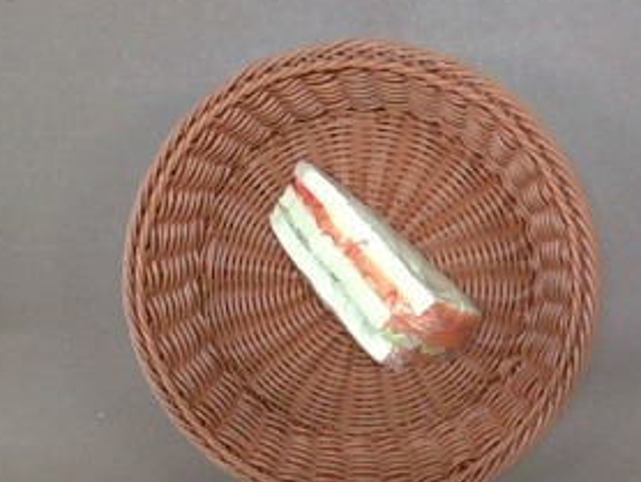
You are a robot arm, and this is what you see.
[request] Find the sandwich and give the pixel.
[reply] [365, 266]
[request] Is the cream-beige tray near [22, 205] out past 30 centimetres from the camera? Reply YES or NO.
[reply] The camera can't see the cream-beige tray from here.
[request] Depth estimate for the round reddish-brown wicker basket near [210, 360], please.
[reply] It's about 60.1 centimetres away.
